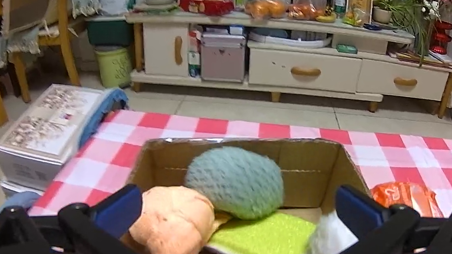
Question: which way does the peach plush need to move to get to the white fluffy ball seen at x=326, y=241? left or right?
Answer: Right.

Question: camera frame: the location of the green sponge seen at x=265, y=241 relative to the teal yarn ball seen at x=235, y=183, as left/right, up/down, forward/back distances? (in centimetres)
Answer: Right: 2.5 cm, down: 4.6 cm, back: 2.3 cm.

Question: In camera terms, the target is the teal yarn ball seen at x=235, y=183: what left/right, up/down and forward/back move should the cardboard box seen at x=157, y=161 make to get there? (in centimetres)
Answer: Right: 8.3 cm, down: 1.2 cm, back: 4.4 cm.

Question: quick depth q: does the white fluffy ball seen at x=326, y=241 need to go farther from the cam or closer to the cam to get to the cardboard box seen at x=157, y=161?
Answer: Farther.

